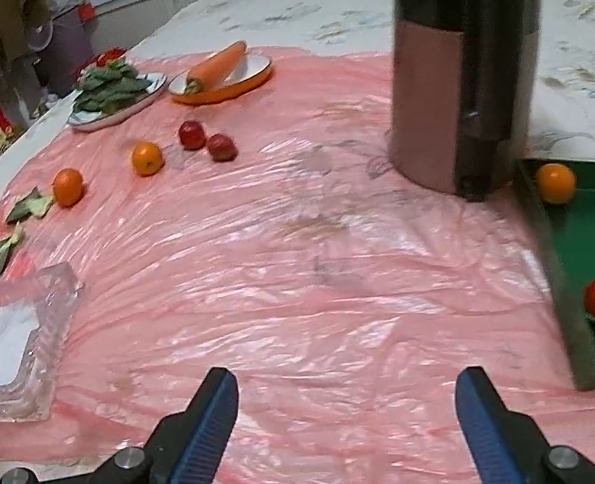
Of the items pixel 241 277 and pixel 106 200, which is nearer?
pixel 241 277

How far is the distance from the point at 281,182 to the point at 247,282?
0.431ft

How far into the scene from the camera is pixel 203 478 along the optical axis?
0.274 feet

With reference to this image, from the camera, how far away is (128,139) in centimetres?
54.5

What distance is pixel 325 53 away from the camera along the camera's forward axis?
0.662 metres

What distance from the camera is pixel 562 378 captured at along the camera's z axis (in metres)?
0.197

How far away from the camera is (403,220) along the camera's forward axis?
33.5cm

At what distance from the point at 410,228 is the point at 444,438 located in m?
0.178

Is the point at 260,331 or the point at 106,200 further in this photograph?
the point at 106,200

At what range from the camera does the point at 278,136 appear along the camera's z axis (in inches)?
18.48

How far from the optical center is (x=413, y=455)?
7.35 inches

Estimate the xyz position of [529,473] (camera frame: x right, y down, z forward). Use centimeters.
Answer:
(4.3, 4.4, 6.2)

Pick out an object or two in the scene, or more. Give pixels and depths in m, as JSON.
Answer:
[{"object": "tall black-and-copper kettle", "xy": [460, 64], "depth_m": 0.296}]

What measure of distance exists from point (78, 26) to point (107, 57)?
13.62 inches

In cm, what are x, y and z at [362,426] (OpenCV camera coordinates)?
(3.3, 9.7, 20.5)

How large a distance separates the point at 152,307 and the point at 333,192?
184 mm

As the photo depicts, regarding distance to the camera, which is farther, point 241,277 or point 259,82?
point 259,82

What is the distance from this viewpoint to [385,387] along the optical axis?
0.219 m
